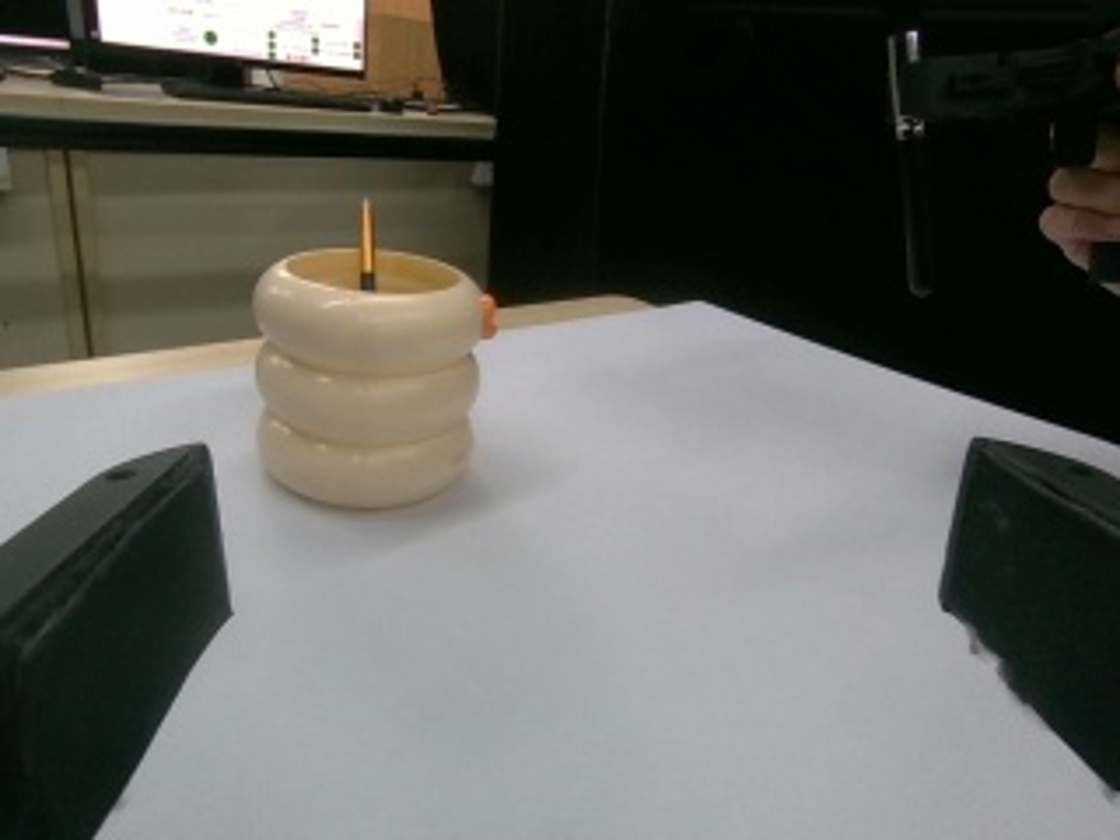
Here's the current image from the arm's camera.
depth of the thin yellow pencil
Answer: 14.4 inches
Let me know the depth of the cream ribbed holder.
Answer: 12.4 inches
What's the cream ribbed holder's width?
Answer: 3.8 inches
